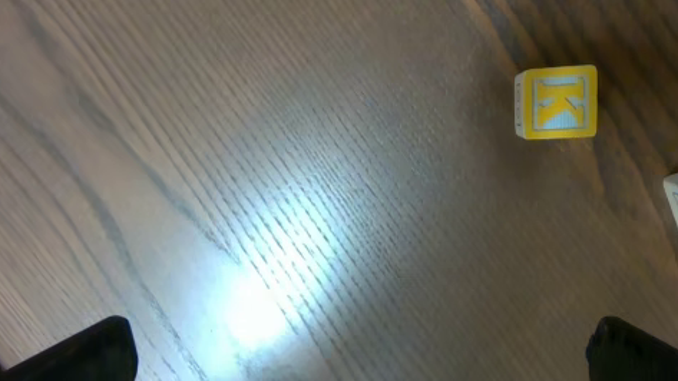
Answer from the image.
Between the spot at 543,118 and the spot at 188,146, the one more in the foreground is the spot at 543,118.
When the spot at 595,115 and the spot at 350,88 are compared by camera distance, the farther is the spot at 350,88.
From the lens, the spot at 43,9 is about 11.1 inches away.
